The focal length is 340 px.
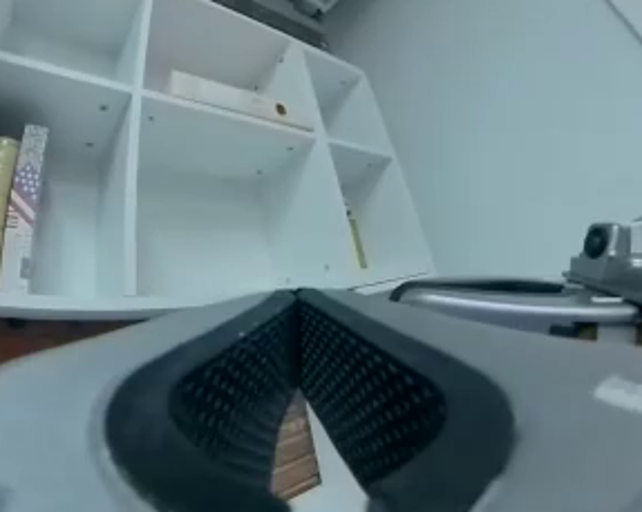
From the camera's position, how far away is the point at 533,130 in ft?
2.909

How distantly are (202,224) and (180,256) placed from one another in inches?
3.59

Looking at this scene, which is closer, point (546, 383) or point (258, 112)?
point (546, 383)

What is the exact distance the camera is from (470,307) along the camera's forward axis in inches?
5.77

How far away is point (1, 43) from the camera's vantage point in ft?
1.385

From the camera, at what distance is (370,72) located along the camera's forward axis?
129.1cm

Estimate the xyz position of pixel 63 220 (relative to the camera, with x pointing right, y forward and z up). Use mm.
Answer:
(-461, 519, 33)

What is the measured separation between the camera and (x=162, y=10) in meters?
0.549

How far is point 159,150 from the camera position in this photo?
60.5 cm

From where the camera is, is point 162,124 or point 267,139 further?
point 267,139

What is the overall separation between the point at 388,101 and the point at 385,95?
3.4 centimetres

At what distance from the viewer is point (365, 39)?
129.1 cm

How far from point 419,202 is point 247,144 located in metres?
0.733

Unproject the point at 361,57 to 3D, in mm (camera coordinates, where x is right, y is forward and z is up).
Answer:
(202, 1316, 865)

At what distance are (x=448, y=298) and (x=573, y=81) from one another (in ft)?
3.406

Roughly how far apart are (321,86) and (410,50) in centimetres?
49.6

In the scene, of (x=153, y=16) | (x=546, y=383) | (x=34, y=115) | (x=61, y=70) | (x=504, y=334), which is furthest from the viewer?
(x=153, y=16)

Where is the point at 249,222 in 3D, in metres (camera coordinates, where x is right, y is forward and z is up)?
(-0.174, 0.821, 0.077)

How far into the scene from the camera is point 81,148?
52.2cm

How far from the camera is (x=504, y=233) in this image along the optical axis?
99.0 cm

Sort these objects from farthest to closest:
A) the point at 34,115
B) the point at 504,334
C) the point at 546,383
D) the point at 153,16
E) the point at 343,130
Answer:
1. the point at 343,130
2. the point at 153,16
3. the point at 34,115
4. the point at 504,334
5. the point at 546,383

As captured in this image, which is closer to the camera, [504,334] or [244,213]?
[504,334]

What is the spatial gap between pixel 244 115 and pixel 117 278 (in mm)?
363
